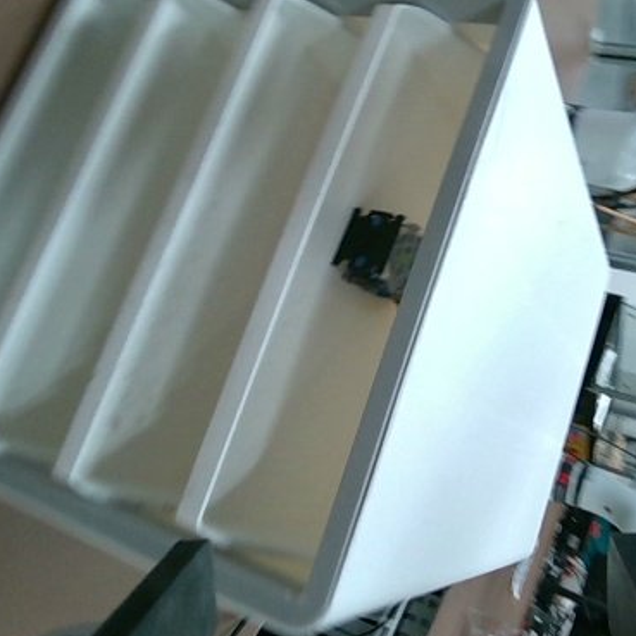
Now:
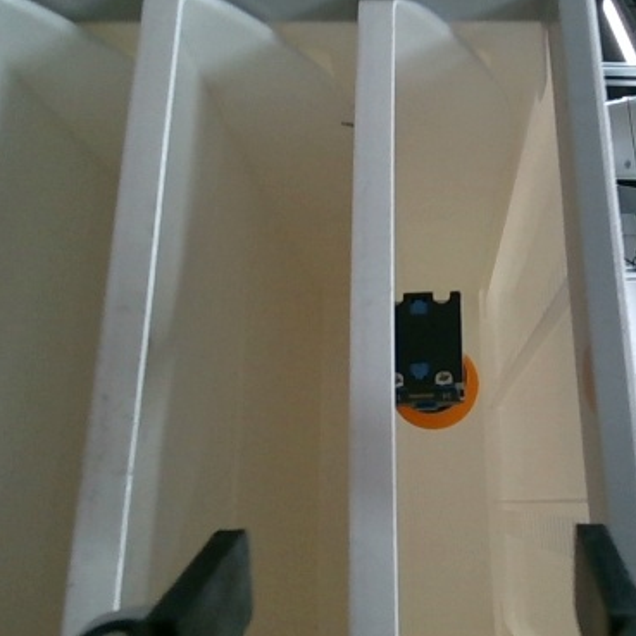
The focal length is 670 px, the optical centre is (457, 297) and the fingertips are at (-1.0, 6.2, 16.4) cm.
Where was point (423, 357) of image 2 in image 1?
[365, 253]
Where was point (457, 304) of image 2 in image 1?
[398, 224]
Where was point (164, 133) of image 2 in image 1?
[245, 79]
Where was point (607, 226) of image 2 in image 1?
[463, 176]
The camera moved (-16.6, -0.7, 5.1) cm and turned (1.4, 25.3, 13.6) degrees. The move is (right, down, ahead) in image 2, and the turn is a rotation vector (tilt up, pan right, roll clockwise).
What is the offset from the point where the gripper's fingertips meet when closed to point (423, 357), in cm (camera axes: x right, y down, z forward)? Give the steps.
In image 1: (365, 253)
Lens distortion: small
Without the rotation = (365, 253) rotated by (-1.4, -25.3, -13.6) degrees = (15, 330)
Parallax in x = 15 − 423 = -408 px
Pixels from centre = 15 − 457 = -442 px
Depth = (focal length × move right − pixels from centre × move ahead) / parallax = (670 × (-16.6) − (-442) × 5.1) / (-408) = (-11122 − (-2254.2)) / (-408) = -8867.8 / (-408) = 21.7 cm
Right of the camera = (x − centre x) × depth / focal length = (423 − 457) × 21.7 / 670 = -1.1 cm
Down from the camera = (y − centre y) × depth / focal length = (357 − 297) × 21.7 / 670 = 1.9 cm
Offset = (right, down, depth) − fingertips = (-1.1, 1.9, 21.7) − (-1.0, 6.2, 16.4) = (-0.1, -4.3, 5.3) cm
Would closing now pinch that exact spot? no
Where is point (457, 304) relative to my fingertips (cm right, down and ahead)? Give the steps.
In image 1: (398, 224)
Lens distortion: small
Without the rotation = (398, 224) rotated by (-1.4, -25.3, -13.6) degrees = (51, 288)
Parallax in x = 51 − 457 = -406 px
Pixels from centre = 51 − 457 = -406 px
Depth = (focal length × move right − pixels from centre × move ahead) / parallax = (670 × (-16.6) − (-406) × 5.1) / (-406) = (-11122 − (-2070.6)) / (-406) = -9051.4 / (-406) = 22.3 cm
Right of the camera = (x − centre x) × depth / focal length = (457 − 457) × 22.3 / 670 = 0.0 cm
Down from the camera = (y − centre y) × depth / focal length = (304 − 297) × 22.3 / 670 = 0.2 cm
Offset = (right, down, depth) − fingertips = (0.0, 0.2, 22.3) − (-1.0, 6.2, 16.4) = (1.0, -6.0, 5.9) cm
Would closing now pinch that exact spot? no
